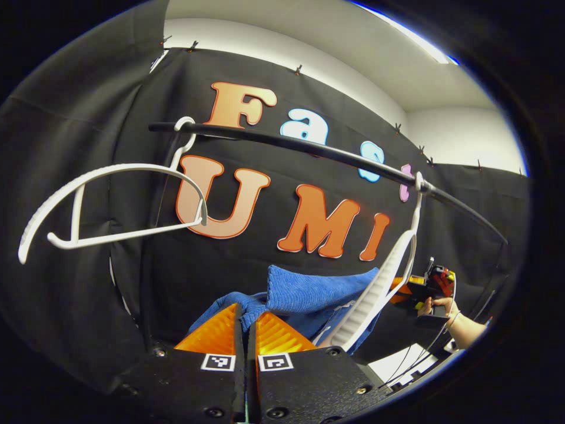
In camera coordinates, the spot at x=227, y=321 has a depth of 10 centimetres.
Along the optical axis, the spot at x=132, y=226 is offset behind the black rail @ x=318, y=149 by 34 centimetres.
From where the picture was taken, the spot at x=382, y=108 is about 106 centimetres away.
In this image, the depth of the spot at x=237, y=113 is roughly 65 centimetres.
